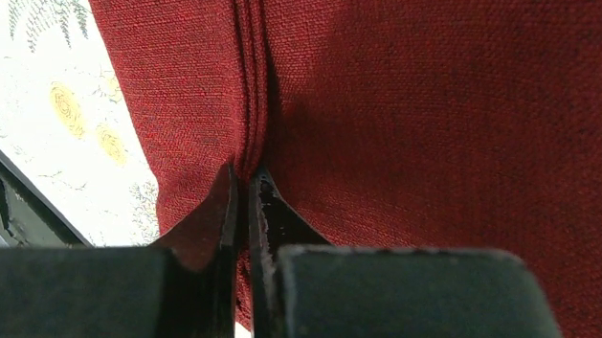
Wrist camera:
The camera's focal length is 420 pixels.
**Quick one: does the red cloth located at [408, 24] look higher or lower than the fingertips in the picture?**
higher

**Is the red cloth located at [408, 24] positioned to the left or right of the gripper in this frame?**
right

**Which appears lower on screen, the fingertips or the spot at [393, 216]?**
the spot at [393, 216]

